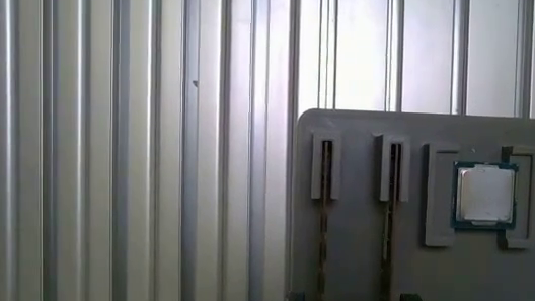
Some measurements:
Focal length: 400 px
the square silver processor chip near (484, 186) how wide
Approx. 1.3 inches.

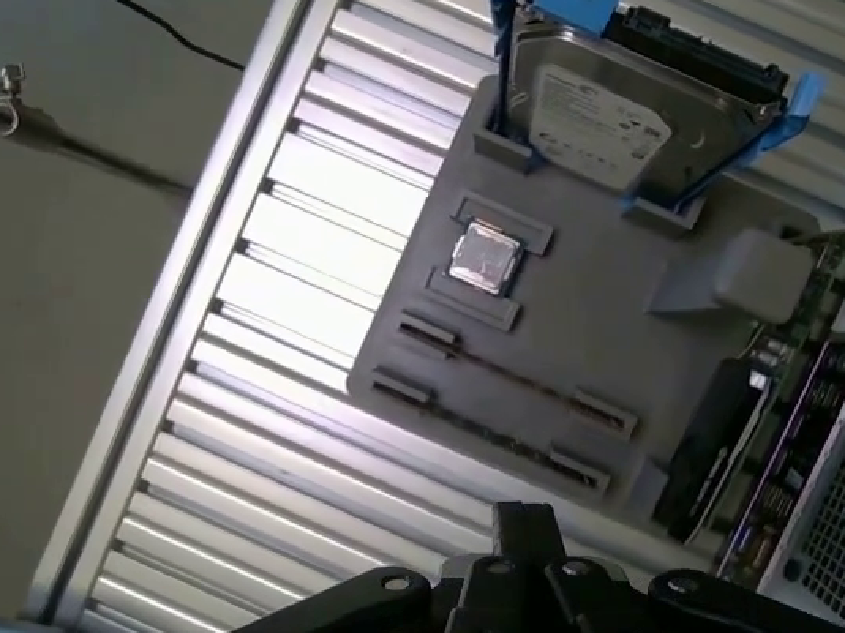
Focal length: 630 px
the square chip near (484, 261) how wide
Approx. 1.4 inches.

